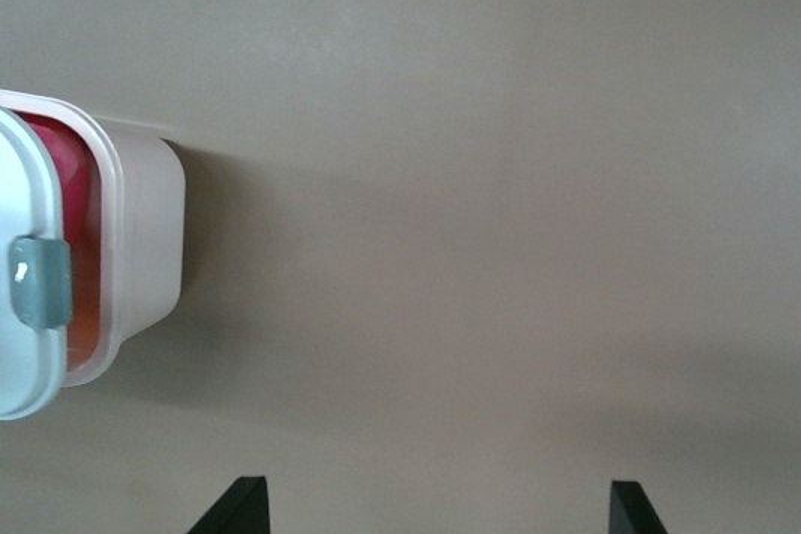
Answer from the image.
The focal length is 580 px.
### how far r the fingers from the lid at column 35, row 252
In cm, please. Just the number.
39.0

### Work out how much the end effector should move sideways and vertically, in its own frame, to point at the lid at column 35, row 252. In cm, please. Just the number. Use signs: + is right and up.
(-29.8, 5.4)

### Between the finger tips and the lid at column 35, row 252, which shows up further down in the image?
the finger tips

